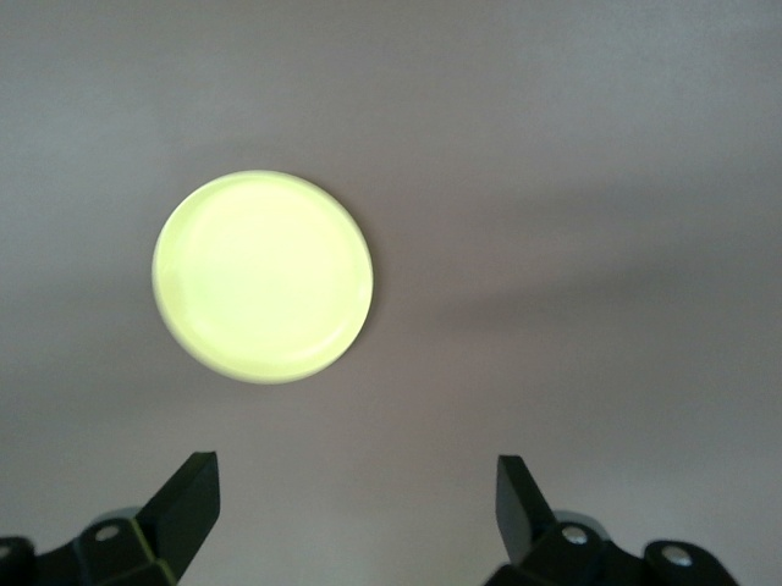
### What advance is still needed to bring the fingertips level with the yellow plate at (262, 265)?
10 inches more.

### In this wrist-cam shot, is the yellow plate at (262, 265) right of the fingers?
No.

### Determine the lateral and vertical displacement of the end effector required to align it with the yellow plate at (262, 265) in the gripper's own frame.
You'd move 4 inches left and 2 inches up.

